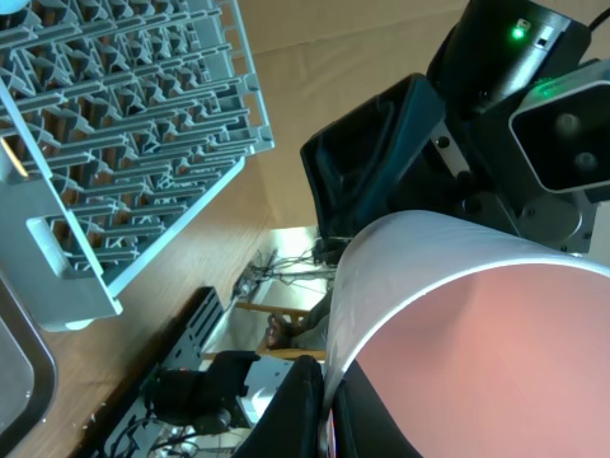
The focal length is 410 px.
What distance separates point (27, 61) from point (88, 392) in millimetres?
359

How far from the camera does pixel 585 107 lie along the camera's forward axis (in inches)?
6.14

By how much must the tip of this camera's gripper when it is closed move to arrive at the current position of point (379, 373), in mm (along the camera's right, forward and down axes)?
(22, 43, 15)

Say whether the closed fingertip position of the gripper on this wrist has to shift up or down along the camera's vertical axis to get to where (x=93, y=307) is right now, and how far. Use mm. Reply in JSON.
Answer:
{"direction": "down", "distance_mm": 40}

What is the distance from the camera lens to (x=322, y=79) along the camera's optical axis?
32.78 inches

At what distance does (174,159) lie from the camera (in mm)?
628

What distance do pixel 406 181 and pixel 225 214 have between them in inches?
24.65

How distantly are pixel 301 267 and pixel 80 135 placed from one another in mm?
2775

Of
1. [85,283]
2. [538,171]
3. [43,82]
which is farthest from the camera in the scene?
[43,82]

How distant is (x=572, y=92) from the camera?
157mm

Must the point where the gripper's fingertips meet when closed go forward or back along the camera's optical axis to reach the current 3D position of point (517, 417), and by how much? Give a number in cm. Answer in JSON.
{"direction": "forward", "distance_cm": 2.3}

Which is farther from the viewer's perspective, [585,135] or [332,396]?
[585,135]

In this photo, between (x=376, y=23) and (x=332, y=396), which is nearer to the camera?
(x=332, y=396)

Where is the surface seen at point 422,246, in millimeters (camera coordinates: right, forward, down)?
(28, 97, 4)

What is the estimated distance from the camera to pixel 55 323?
41.8 cm

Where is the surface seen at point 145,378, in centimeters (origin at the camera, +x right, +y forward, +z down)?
(-20.5, 53.5, 19.2)

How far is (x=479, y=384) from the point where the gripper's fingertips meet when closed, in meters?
0.067

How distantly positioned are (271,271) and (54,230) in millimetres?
2734

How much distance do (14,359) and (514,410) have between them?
442 mm

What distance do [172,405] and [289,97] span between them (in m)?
0.622

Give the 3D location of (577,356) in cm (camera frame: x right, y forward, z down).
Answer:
(7.3, 10.6, 3.4)

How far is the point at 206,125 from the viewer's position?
69.0cm

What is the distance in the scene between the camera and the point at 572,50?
8.41 inches

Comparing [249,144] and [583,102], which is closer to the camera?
[583,102]

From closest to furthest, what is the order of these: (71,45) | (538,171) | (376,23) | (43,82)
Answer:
(538,171), (43,82), (71,45), (376,23)

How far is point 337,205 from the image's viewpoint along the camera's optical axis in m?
0.162

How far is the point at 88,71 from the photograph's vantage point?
1.618 ft
